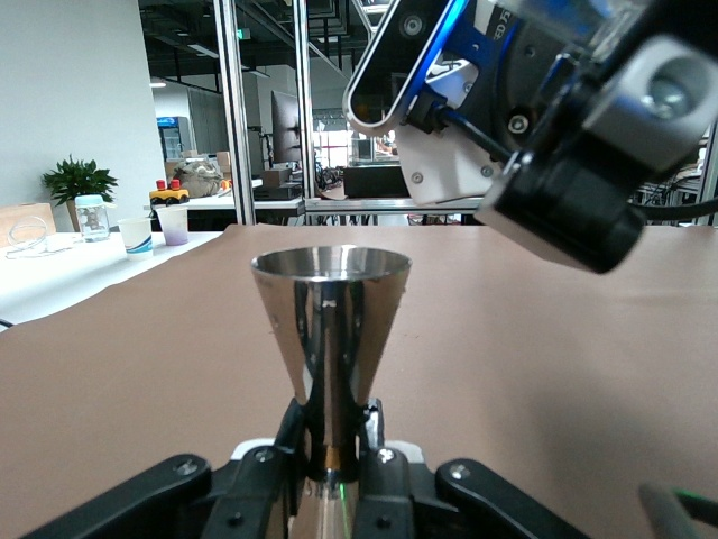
The shiny cup at pixel 329,320 is how far from the camera (cm)? Reply in plain English. Don't guess: give "absent" if it isn't shown.
=> Maybe 11.3cm.
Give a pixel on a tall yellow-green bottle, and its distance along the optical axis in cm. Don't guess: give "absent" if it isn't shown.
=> absent
